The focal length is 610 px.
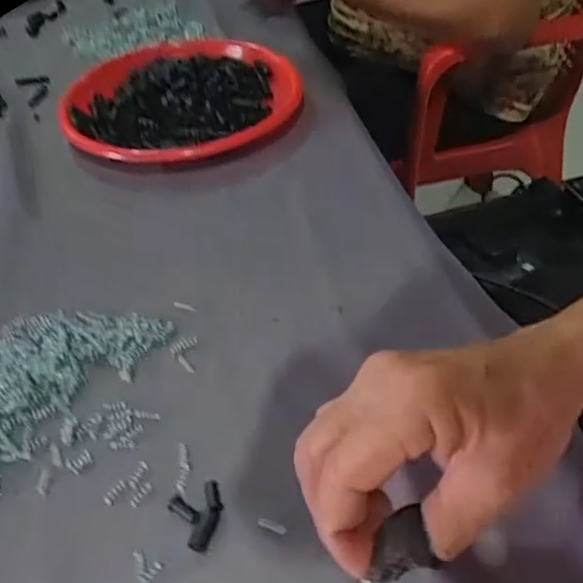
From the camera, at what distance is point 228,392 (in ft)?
1.155

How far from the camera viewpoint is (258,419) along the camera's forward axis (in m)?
0.335

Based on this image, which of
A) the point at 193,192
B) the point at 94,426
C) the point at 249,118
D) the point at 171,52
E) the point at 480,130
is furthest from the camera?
the point at 480,130

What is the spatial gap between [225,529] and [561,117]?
766 mm

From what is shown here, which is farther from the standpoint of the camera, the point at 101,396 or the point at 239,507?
the point at 101,396

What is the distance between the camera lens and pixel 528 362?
0.223 m

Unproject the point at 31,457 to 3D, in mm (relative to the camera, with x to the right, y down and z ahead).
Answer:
(-142, 90, 331)

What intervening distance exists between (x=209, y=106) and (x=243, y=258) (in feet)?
0.576

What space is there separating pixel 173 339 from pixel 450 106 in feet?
1.779

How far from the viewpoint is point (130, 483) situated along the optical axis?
1.041ft

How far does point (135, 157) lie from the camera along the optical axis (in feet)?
1.665

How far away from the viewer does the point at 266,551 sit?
29.0 centimetres

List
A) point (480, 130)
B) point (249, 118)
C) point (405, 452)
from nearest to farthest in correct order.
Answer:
point (405, 452) < point (249, 118) < point (480, 130)

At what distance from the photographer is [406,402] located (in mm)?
208

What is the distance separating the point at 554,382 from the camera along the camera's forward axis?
22.3 cm

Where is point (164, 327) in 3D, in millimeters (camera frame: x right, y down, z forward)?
(-82, 23, 390)

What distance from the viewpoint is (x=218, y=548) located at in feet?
0.958

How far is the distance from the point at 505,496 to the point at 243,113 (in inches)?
17.08

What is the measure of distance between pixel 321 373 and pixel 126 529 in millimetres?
134

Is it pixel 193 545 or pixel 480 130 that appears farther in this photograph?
pixel 480 130

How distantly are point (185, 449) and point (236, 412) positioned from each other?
34 millimetres

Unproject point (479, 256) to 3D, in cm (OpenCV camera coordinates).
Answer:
(18.3, -3.4, 59.1)

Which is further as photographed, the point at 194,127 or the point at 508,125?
the point at 508,125
